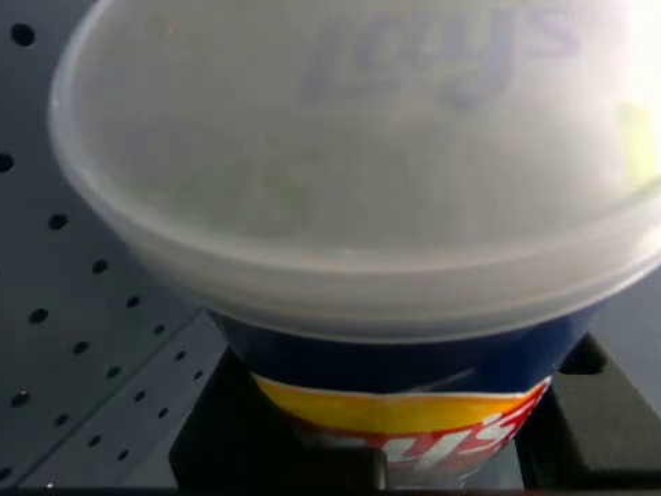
How far is the point at (73, 420) from where the picture was taken?
8.2 inches
Find the depth of the point at (14, 320).
6.8 inches
Camera-wise, the point at (114, 456) or the point at (39, 210), which is closer?
The point at (39, 210)
